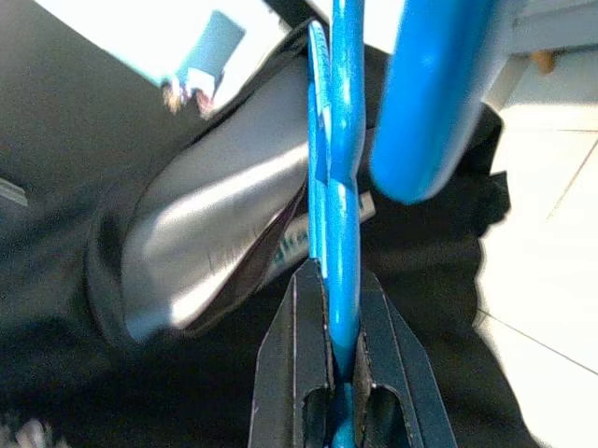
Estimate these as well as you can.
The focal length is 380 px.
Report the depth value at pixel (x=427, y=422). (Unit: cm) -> 6.0 cm.
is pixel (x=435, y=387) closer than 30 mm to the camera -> No.
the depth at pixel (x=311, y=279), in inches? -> 3.3 in.
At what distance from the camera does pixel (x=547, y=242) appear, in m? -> 0.857 m.
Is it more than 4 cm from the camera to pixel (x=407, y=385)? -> Yes.
